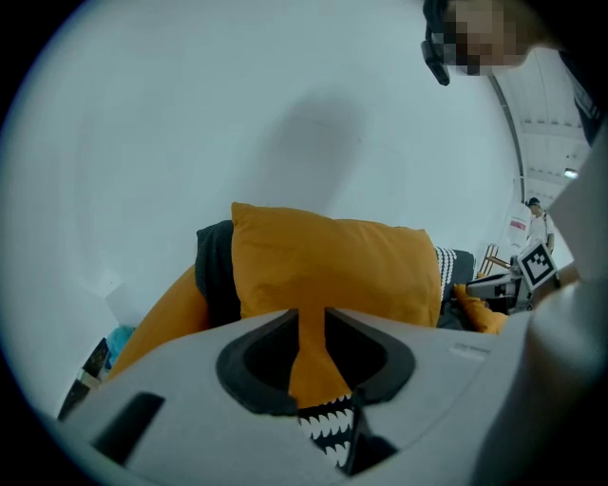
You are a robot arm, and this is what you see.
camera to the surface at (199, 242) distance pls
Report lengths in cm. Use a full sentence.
From the viewpoint of this photo, the surface at (199, 242) is 27.7 cm away.
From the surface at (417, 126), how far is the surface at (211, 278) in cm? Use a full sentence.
The segment joining the surface at (417, 126) and the surface at (211, 278) has a length of 77.1 cm.
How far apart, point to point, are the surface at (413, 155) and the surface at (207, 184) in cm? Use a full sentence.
The 3D distance between the surface at (413, 155) and the surface at (207, 184) comes to 63.4 cm.
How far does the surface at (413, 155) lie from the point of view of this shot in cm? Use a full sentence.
The surface at (413, 155) lies at roughly 38.8 cm from the camera.
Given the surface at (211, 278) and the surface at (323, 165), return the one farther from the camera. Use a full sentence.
Of the pair the surface at (211, 278) and the surface at (323, 165), the one farther out is the surface at (323, 165).
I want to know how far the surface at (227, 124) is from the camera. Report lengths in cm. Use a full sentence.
The camera is separated from the surface at (227, 124) by 25.4 cm.
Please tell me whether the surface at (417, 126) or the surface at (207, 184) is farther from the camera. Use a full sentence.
Between the surface at (417, 126) and the surface at (207, 184), the greater distance from the camera belongs to the surface at (417, 126).
